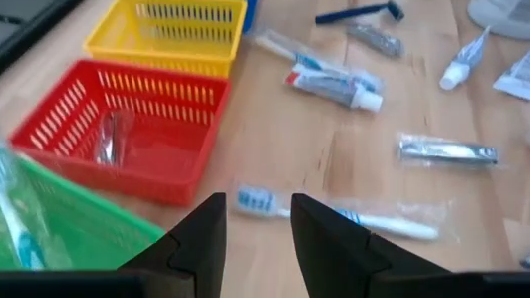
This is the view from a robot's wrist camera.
Compared with the silvery packet seen at 114,136, does the blue-white toothbrush seen at 396,226 have more room between it and the photo's top edge?
(1) no
(2) yes
Answer: (2) yes
If a laser pointer's dot moved from the silvery packet seen at 114,136 to the blue-white toothbrush seen at 396,226 on a screen displaying this picture, would it travel left or right?
(1) left
(2) right
Answer: (2) right
If you traced a finger across the picture starting from its right side, would it hit the blue-white toothbrush seen at 396,226 after the silvery packet seen at 114,136?
(1) yes
(2) no
Answer: (2) no
Reading the picture as a north-up map, is the blue-white toothbrush seen at 396,226 further south than the silvery packet seen at 114,136?
(1) yes
(2) no
Answer: (1) yes
